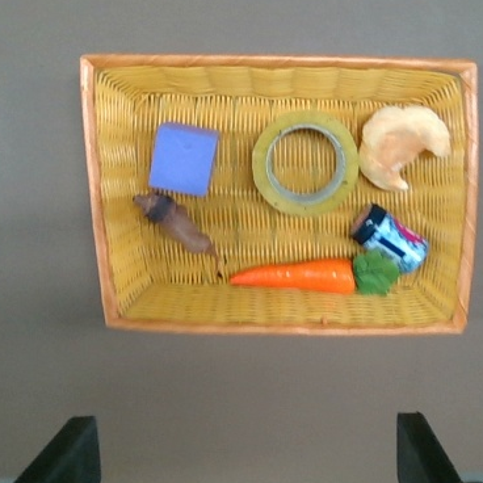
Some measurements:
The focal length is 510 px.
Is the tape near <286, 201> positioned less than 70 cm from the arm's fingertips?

Yes.

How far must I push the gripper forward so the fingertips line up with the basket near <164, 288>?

Roughly 42.4 cm.

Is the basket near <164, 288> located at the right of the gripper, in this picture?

No.

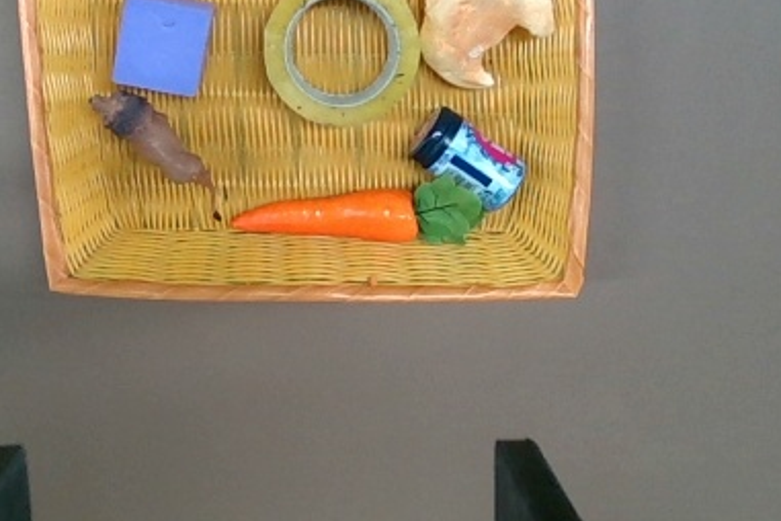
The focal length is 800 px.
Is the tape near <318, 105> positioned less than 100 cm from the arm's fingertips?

Yes.

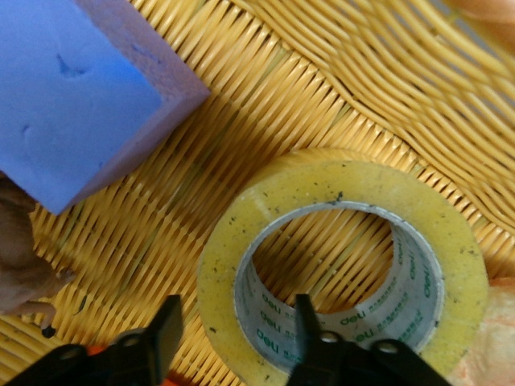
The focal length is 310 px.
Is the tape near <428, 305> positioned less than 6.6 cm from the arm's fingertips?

No.

